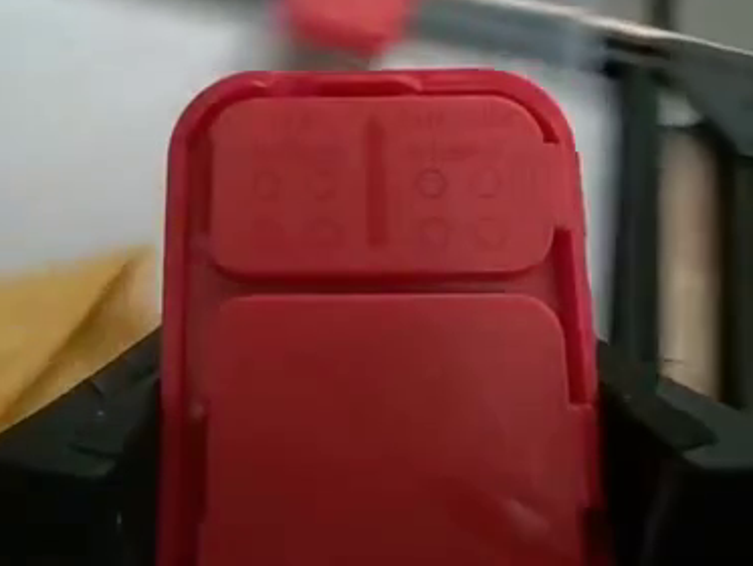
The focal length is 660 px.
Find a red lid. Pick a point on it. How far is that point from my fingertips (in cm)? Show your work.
Where the fingertips would meet: at (360, 323), depth ~ 10.9 cm
Red lid: at (380, 443), depth ~ 7.1 cm
Ahead = object depth - fingertip depth = 7.1 - 10.9 = -3.8 cm
Right of the fingertips ~ -0.2 cm
Down from the fingertips ~ 0.7 cm
Straight-line distance = sqrt(ahead**2 + right**2 + down**2) = sqrt((-3.8)**2 + (-0.2)**2 + 0.7**2) = 3.9 cm
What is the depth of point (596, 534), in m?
0.068
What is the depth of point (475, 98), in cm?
8.0
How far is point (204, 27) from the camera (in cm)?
34.4
